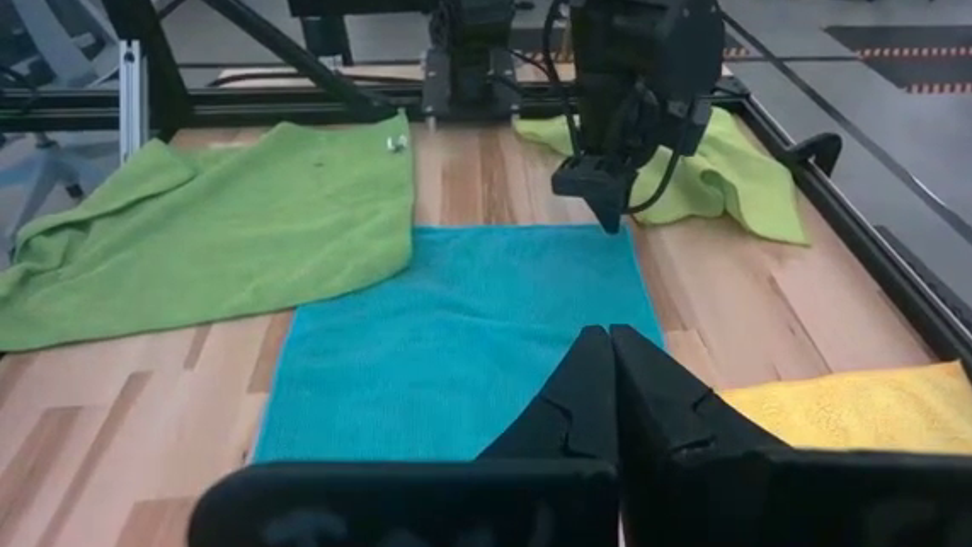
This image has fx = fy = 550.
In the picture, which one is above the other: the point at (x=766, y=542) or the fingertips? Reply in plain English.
The fingertips appear above the point at (x=766, y=542) in the picture.
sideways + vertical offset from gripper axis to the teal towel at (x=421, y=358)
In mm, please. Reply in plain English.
Move 107 mm to the left and 169 mm down to align with the teal towel at (x=421, y=358).
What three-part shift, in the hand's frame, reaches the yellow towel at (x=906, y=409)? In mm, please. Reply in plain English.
I'd say 255 mm to the right, 195 mm down and 242 mm forward.
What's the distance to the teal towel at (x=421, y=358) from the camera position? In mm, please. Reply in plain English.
Its depth is about 423 mm.
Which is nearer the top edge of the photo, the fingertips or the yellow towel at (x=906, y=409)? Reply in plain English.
The fingertips are closer to the top edge than the yellow towel at (x=906, y=409).
